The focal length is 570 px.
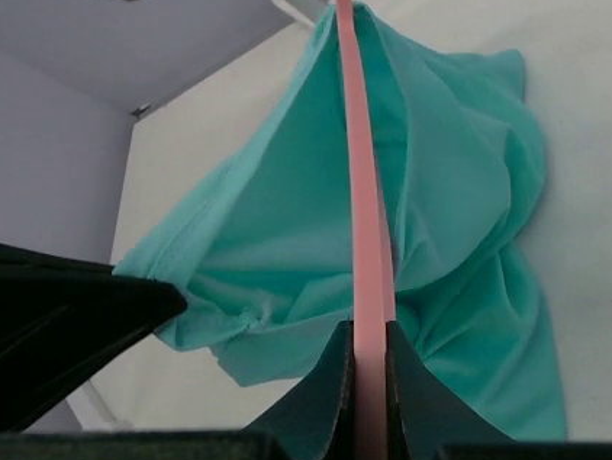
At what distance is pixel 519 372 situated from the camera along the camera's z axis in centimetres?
36.2

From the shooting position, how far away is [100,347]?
0.205 meters

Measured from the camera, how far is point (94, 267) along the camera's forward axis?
20.8 centimetres

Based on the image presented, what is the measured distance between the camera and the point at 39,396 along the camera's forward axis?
0.201 meters

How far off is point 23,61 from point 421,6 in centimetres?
63.5

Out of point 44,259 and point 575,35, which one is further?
point 575,35

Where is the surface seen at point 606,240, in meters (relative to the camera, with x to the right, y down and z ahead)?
(0.205, 0.006, 0.367)

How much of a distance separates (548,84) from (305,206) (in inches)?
11.77

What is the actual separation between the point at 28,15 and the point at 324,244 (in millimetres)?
758

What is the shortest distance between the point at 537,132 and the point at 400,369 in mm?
356

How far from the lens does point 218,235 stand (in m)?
0.218

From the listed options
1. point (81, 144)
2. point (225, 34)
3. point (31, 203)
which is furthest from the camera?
point (81, 144)

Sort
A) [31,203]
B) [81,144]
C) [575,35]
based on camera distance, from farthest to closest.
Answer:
[81,144]
[31,203]
[575,35]

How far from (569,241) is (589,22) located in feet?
0.600

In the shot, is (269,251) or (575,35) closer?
(269,251)

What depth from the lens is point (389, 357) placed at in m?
0.118

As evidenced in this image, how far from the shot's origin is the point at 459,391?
14.60 inches

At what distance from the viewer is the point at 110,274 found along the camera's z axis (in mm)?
205

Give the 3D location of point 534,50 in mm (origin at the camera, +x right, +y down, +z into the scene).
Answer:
(190, -150, 462)

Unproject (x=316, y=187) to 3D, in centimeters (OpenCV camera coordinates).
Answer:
(0.5, -1.8, 24.2)

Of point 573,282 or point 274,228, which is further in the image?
point 573,282

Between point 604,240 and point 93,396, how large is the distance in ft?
2.174

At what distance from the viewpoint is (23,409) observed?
200 millimetres
